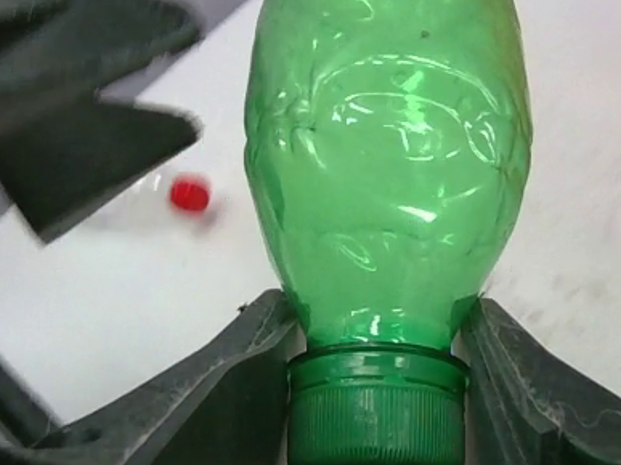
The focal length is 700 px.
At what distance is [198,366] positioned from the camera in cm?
10.3

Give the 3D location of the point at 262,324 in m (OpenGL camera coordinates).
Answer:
(-0.008, -0.016, -0.122)

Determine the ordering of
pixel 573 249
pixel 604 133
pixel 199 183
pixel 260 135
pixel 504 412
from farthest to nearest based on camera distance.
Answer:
pixel 199 183 > pixel 604 133 > pixel 573 249 > pixel 260 135 > pixel 504 412

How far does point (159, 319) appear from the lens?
0.56m

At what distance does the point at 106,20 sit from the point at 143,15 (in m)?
0.01

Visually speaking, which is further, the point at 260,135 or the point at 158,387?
the point at 260,135

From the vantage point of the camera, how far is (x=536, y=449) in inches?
2.69

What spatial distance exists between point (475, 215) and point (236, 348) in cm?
4.6

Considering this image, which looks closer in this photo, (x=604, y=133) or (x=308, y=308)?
(x=308, y=308)

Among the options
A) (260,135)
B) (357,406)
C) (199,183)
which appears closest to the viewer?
(357,406)

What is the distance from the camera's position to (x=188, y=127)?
0.986 ft

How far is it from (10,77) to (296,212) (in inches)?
4.19

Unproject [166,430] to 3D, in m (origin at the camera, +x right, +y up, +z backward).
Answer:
(-0.015, -0.021, -0.078)

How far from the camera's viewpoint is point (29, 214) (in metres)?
0.28

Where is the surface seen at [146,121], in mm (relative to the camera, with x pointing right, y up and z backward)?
(-66, 46, -296)

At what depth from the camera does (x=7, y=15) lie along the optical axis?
192mm

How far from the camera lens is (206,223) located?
1.984ft

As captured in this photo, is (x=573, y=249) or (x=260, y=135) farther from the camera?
(x=573, y=249)

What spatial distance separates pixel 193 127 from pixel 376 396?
21.3 centimetres

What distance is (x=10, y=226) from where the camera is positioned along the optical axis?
67.3 cm

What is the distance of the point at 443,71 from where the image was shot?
12.2 cm

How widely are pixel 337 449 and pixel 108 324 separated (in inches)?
19.53

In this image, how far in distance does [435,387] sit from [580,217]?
0.43 metres
